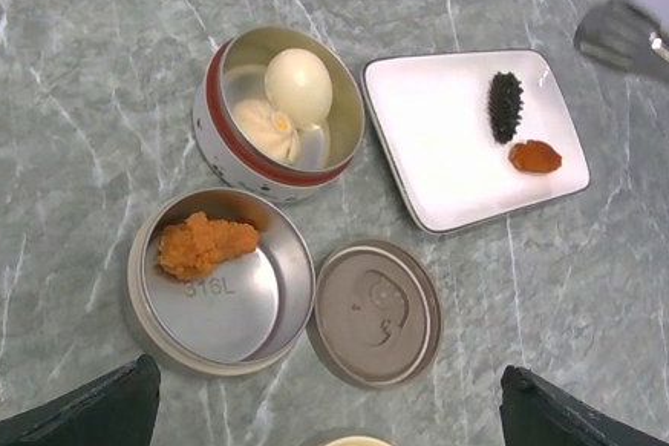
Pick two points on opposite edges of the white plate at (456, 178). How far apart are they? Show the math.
Actual size ≈ 15.7 cm
Edge pixels: (452, 54), (502, 213)
Size in pixels = √((502 − 452)² + (213 − 54)²) = 167 px
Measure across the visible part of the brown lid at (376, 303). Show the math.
Actual size ≈ 11.5 cm
Edge pixels: (376, 241), (376, 386)
Size in pixels = 386 − 241 = 145 px
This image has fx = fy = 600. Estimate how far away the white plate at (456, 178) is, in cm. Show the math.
Distance from the camera = focal length × actual size ÷ size in pixels = 600 × 15.7 ÷ 167 = 56.4 cm
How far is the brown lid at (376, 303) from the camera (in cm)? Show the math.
Distance from the camera = focal length × actual size ÷ size in pixels = 600 × 11.5 ÷ 145 = 47.6 cm
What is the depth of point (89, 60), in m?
0.40
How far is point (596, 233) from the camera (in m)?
0.65
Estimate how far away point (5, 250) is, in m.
0.35
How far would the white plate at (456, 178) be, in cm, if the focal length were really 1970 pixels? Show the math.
Distance from the camera = focal length × actual size ÷ size in pixels = 1970 × 15.7 ÷ 167 = 185.2 cm
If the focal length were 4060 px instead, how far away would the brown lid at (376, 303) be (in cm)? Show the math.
Distance from the camera = focal length × actual size ÷ size in pixels = 4060 × 11.5 ÷ 145 = 322.0 cm
